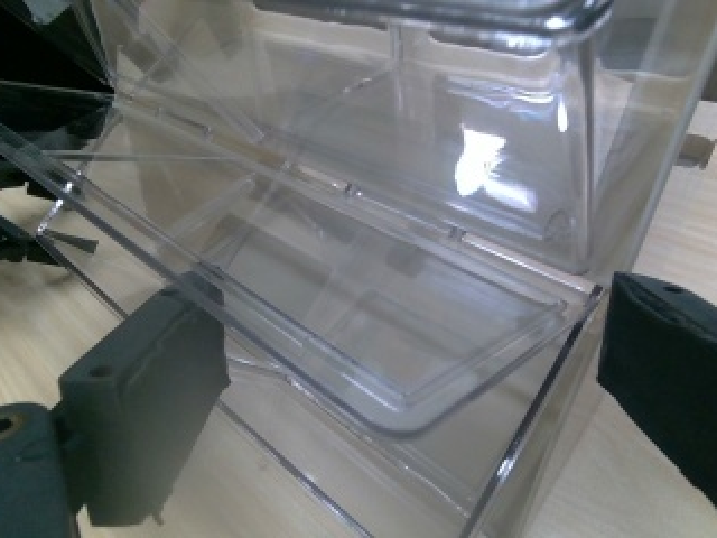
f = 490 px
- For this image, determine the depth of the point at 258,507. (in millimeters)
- The point at 258,507 lies at roughly 222 millimeters from the camera.
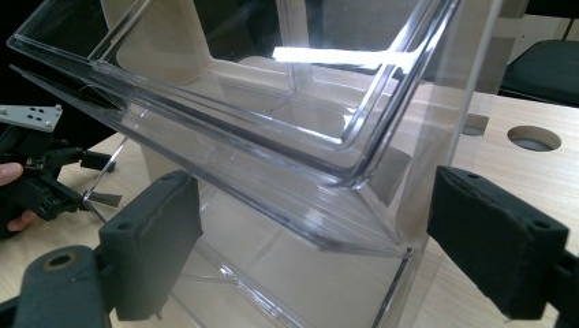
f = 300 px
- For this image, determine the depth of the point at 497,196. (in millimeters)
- The point at 497,196 lies at roughly 76 millimeters from the camera.
